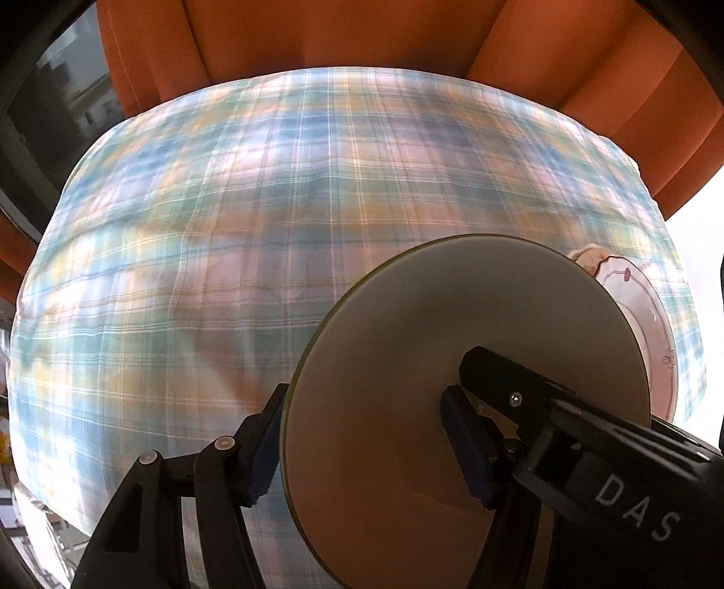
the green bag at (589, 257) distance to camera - Not in frame.
